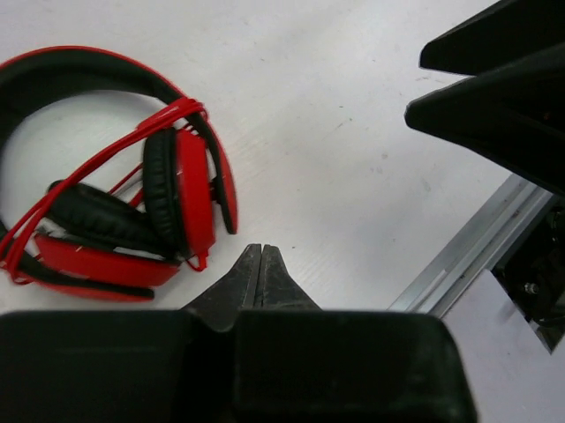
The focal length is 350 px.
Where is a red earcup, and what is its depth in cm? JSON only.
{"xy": [195, 198], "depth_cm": 19.9}
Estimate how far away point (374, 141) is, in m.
0.334
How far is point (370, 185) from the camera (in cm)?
32.5
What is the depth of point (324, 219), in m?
0.308
